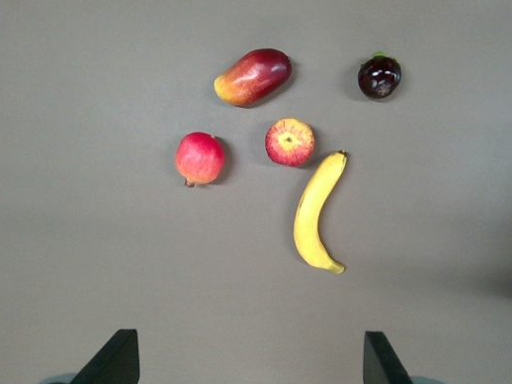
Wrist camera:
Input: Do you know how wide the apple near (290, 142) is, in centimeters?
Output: 7.0 centimeters.
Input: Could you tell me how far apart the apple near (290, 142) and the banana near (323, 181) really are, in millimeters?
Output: 80 millimeters.
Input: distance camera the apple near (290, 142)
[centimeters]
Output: 55.5 centimeters.
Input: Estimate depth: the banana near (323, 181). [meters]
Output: 0.581 meters.
